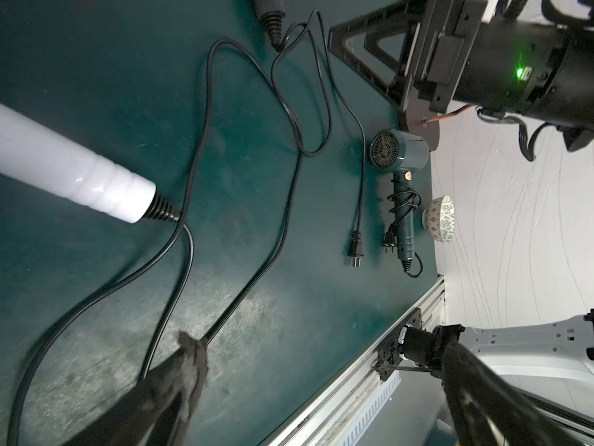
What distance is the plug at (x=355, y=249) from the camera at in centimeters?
42.0
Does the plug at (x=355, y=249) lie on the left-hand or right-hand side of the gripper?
right
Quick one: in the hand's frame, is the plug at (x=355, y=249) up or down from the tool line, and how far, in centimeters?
down 15.0
